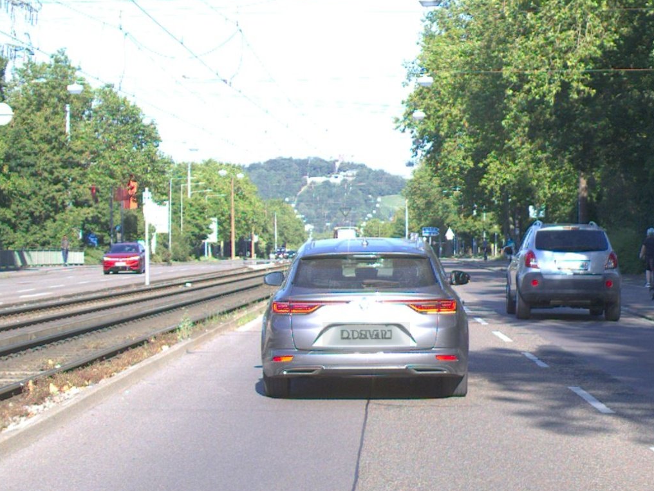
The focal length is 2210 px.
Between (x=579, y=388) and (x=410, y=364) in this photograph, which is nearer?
(x=410, y=364)

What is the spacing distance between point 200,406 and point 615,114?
54.0 m

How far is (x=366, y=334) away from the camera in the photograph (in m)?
18.5

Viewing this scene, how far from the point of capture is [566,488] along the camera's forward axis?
1307 cm

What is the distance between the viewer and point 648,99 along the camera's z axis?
227 feet

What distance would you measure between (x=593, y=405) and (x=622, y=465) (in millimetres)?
4757

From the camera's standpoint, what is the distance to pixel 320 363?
18266mm

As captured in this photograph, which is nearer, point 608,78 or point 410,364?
point 410,364

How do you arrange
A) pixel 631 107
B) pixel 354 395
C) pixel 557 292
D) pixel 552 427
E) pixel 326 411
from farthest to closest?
1. pixel 631 107
2. pixel 557 292
3. pixel 354 395
4. pixel 326 411
5. pixel 552 427

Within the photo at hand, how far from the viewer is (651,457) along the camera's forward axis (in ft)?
48.8

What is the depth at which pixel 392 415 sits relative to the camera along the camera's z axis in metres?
17.9

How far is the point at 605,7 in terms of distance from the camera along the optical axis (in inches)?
2312

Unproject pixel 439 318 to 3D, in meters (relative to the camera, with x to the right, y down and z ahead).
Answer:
(0.93, 0.61, 18.32)

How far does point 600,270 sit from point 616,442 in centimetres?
2177

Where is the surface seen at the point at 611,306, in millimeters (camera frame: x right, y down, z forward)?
(4923, 1042, 38031)

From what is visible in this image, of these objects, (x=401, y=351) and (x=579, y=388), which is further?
(x=579, y=388)

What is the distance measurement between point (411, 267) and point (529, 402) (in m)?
1.77

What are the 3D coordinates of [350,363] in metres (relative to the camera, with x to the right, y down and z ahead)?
(0.19, 0.97, 18.30)

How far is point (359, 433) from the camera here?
53.3ft

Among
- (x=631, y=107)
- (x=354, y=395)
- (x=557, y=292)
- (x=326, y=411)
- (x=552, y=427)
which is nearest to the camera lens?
(x=552, y=427)

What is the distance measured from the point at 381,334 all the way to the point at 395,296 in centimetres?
37

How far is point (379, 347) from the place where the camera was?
18.3m

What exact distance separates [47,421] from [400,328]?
2.98m
